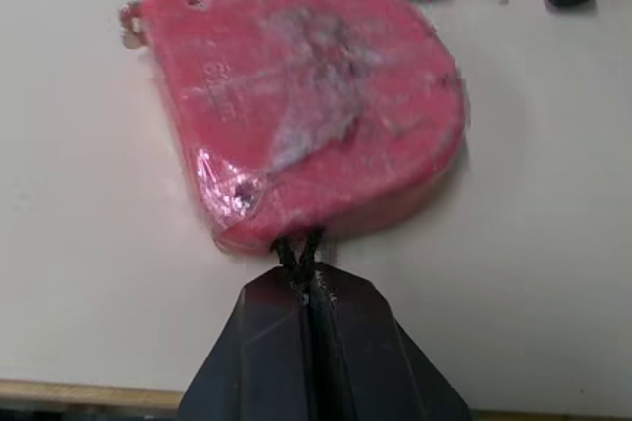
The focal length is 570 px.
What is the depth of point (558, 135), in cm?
12.1
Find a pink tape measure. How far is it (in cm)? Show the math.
Pixel: (305, 96)
Endpoints: (173, 132), (456, 69)
Size in pixels = sqrt((456 - 173)^2 + (132 - 69)^2) = 290 px
True size ≈ 5.6 cm
Distance = focal length * true size / size in pixels = 570 * 5.6 / 290 = 11.0 cm
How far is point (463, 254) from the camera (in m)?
0.107
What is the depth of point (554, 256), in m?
0.109
